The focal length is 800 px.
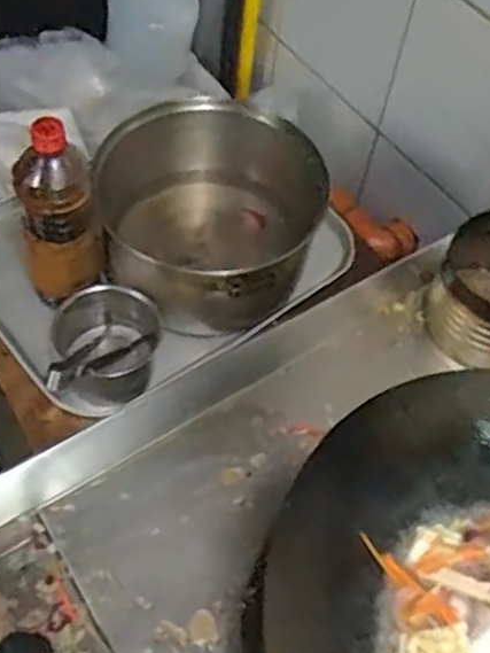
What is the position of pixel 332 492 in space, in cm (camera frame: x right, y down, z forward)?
(7.3, 14.0, 68.8)

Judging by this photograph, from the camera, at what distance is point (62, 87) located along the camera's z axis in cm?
125.4

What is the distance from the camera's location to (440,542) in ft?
2.36

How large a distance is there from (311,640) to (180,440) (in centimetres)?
26.4

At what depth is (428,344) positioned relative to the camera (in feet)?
3.15

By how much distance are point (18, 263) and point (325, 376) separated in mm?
402

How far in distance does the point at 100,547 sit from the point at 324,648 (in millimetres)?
243

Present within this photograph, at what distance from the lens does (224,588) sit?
2.544 feet

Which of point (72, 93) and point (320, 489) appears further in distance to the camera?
point (72, 93)

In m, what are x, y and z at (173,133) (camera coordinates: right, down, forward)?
(-0.088, -0.239, 0.985)

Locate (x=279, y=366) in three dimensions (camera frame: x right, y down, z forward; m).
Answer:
(0.038, 0.045, 0.900)

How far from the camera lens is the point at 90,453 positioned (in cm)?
83.1

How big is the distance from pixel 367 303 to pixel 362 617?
1.284 ft

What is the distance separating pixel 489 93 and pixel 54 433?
89.4 centimetres

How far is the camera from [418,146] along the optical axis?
1.39 metres

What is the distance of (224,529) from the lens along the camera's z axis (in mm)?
806

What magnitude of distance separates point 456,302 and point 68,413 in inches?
18.22

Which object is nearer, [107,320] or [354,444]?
[354,444]

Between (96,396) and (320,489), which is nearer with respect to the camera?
(320,489)

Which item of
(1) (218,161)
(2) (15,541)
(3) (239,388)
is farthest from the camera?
(1) (218,161)

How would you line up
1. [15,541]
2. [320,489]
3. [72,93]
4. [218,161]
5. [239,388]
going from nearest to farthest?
[320,489] → [15,541] → [239,388] → [218,161] → [72,93]

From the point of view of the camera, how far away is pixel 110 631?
75.0 centimetres

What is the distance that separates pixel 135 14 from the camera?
1214 millimetres
